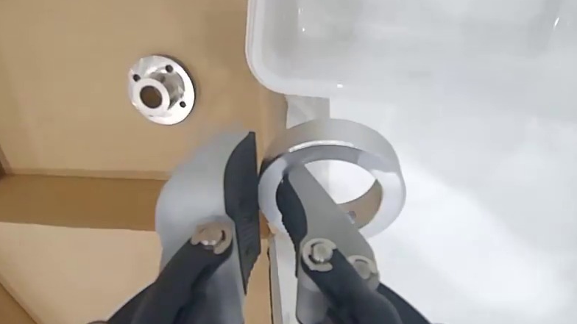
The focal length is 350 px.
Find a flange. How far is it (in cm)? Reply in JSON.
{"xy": [162, 90], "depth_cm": 26.4}
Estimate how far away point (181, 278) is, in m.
0.084
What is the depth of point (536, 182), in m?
0.269
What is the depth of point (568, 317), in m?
0.320
